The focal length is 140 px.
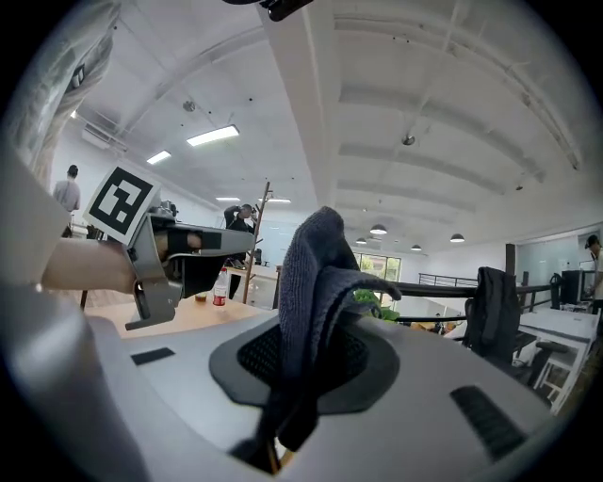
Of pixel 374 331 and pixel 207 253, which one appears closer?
pixel 374 331

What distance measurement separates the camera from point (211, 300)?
67.8 centimetres

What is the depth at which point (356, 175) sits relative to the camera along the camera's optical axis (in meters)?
3.523

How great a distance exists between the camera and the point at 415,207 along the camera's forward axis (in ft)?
13.795

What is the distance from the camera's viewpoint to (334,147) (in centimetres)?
274.2

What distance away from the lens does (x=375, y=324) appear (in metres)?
0.073

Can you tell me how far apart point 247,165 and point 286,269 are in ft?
14.684

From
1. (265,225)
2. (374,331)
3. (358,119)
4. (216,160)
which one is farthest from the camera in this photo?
(265,225)

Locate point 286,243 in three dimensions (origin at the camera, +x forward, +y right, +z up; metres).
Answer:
(5.481, -0.693, -0.121)

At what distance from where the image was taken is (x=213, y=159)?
3360 mm

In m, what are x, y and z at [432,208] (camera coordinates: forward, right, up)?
(3.934, 4.469, 1.110)

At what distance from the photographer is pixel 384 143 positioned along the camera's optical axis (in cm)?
236.1

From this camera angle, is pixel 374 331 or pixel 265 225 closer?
pixel 374 331

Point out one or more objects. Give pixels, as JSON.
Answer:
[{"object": "cloth", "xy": [314, 278]}]

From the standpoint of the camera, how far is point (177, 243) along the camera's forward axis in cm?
11.3

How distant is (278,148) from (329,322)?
146.13 inches

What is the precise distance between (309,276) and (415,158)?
3.904m

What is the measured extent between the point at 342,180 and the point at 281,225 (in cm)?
289.3
